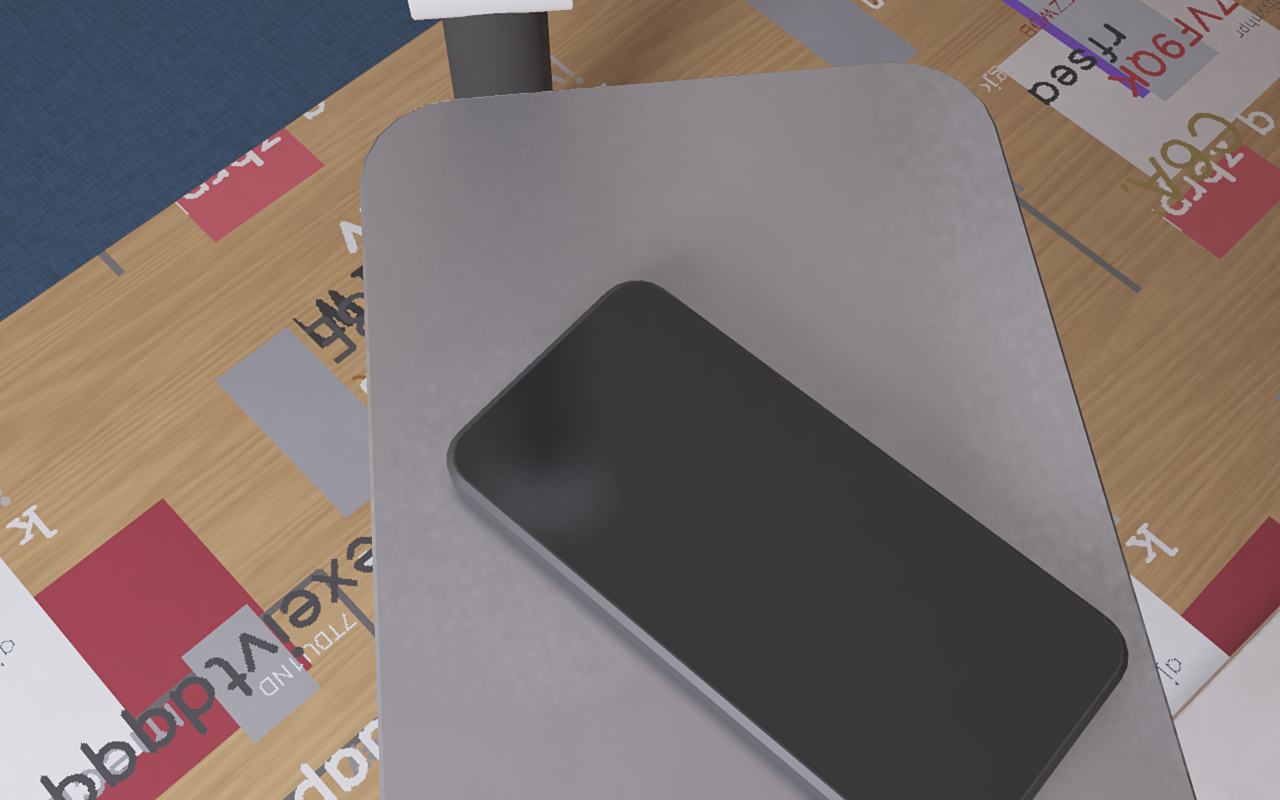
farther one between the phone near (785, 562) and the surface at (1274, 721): The surface at (1274, 721)
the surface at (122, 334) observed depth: 63.8 cm
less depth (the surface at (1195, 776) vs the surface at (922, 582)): The surface at (922, 582)
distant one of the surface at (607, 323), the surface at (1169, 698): The surface at (1169, 698)
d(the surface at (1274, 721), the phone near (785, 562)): 30.5 cm
